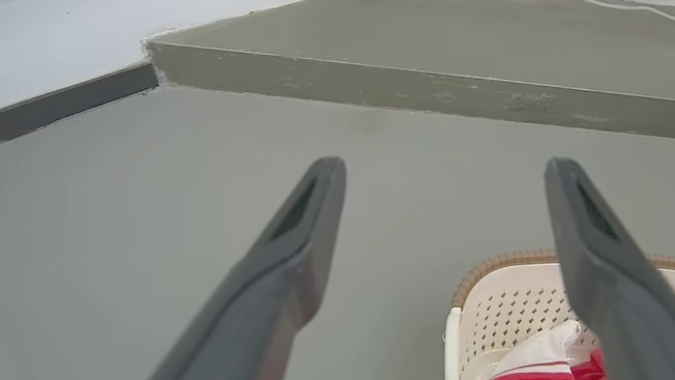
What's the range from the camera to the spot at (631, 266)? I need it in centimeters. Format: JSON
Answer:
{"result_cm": 7.0}
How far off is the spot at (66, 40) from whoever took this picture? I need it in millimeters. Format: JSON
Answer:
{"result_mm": 726}
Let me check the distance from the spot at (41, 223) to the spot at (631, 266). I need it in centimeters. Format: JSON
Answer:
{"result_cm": 71.3}
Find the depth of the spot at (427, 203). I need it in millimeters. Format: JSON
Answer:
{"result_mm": 658}
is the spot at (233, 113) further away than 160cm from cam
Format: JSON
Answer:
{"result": false}
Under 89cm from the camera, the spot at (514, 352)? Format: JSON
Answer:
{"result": true}
